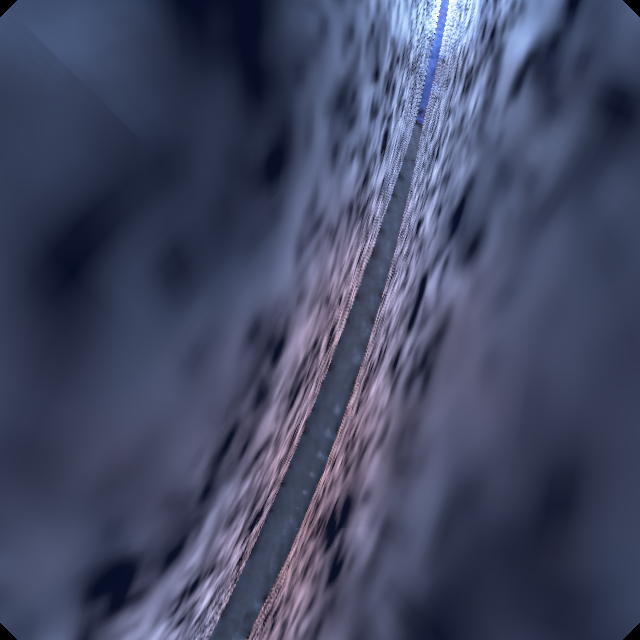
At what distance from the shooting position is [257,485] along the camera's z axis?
0.233m

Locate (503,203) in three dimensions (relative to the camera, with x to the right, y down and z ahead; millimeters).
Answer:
(72, -46, 80)

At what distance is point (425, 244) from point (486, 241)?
0.577 ft

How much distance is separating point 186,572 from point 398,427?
15.9 centimetres

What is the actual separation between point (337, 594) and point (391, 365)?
0.191m

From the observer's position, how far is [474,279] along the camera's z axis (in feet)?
0.320

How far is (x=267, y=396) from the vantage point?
0.532ft

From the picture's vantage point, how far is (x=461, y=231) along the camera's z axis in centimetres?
13.3

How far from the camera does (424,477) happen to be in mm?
77

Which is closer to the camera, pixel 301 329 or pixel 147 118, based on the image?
pixel 147 118

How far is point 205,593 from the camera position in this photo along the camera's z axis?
0.142m

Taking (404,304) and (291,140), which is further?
(404,304)

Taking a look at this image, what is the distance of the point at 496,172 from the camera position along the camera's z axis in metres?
0.090

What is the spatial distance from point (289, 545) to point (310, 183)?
26.27 inches

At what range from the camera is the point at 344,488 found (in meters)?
0.212

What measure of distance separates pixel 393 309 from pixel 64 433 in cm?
38.6

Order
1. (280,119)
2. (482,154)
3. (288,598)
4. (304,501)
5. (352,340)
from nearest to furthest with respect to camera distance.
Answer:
(280,119), (482,154), (288,598), (304,501), (352,340)

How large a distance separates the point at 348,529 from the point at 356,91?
26.6 centimetres

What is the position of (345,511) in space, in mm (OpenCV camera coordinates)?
(19, 145, 164)

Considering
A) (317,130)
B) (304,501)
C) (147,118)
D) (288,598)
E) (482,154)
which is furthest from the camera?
(304,501)

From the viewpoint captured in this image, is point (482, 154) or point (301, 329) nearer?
point (482, 154)

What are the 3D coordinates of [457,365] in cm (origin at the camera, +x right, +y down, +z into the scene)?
(5.2, 1.7, 9.0)

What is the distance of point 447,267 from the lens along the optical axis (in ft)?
0.481
